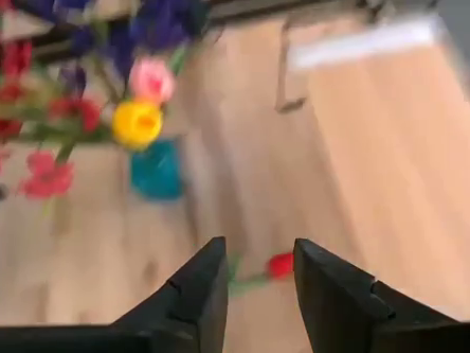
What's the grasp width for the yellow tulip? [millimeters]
35 millimetres
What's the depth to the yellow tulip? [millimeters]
247 millimetres
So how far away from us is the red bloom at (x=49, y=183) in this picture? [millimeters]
232 millimetres
